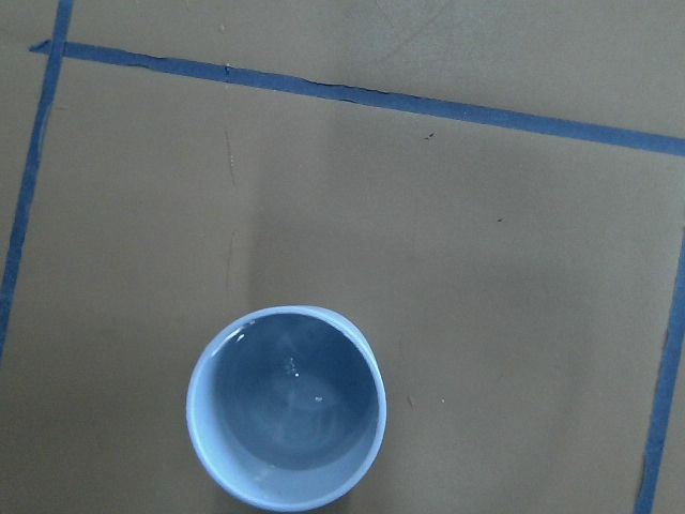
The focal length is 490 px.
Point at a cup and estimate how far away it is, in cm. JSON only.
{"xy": [286, 404], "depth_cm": 27.5}
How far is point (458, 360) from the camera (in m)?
0.291
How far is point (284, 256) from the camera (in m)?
0.298
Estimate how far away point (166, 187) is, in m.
0.304
